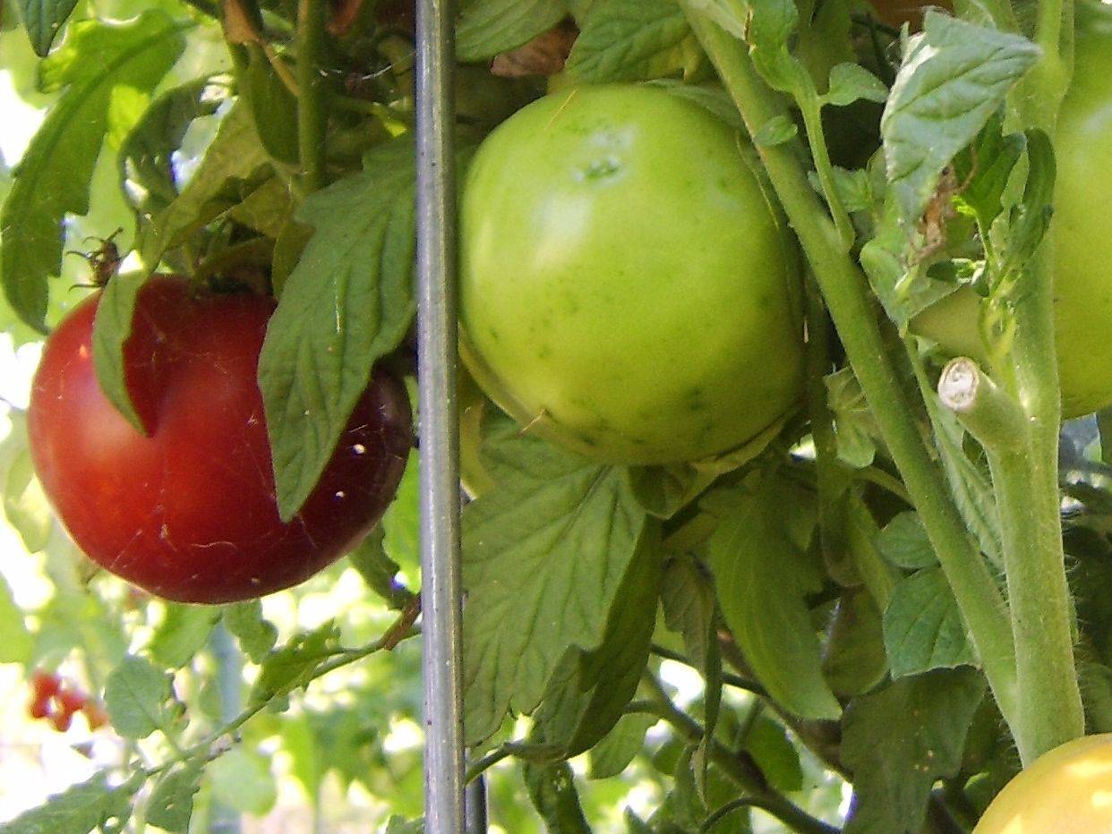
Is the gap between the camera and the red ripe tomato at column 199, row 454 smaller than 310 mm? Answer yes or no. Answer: No
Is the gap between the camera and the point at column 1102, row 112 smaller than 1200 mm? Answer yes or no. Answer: Yes
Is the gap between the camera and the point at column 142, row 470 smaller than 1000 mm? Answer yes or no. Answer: Yes
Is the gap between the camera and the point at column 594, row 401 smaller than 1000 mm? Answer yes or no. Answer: Yes
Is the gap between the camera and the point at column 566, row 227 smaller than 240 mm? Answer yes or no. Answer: No
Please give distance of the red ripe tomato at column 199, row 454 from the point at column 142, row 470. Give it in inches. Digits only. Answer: 0.5
